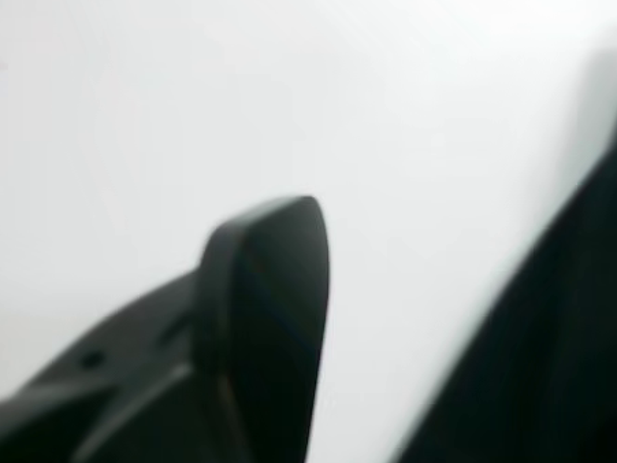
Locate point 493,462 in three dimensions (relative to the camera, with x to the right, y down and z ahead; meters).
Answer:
(0.054, 0.069, 0.212)

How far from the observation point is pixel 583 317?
199 millimetres

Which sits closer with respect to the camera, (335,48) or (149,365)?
(149,365)

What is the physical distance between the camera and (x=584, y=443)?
0.657 feet

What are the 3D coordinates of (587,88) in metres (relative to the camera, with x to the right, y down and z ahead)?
(0.078, -0.041, 0.200)

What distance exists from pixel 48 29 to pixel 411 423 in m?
0.167

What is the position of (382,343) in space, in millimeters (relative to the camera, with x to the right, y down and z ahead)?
(23, 34, 227)

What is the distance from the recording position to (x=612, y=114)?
198 millimetres

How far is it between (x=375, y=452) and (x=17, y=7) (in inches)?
7.04

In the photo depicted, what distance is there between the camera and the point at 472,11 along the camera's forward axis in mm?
212

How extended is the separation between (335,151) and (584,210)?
76 mm

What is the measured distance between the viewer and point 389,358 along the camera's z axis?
22.6 centimetres

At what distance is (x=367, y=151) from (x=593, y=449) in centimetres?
11.0

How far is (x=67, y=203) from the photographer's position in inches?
10.45

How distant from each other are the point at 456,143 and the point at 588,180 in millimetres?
40

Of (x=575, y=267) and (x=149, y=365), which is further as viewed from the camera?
(x=575, y=267)

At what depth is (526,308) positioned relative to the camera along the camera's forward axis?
0.207 m

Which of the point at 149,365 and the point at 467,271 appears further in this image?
the point at 467,271

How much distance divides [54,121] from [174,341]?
19.3 centimetres

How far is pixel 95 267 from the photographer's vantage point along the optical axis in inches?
10.33

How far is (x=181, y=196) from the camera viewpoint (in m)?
0.250
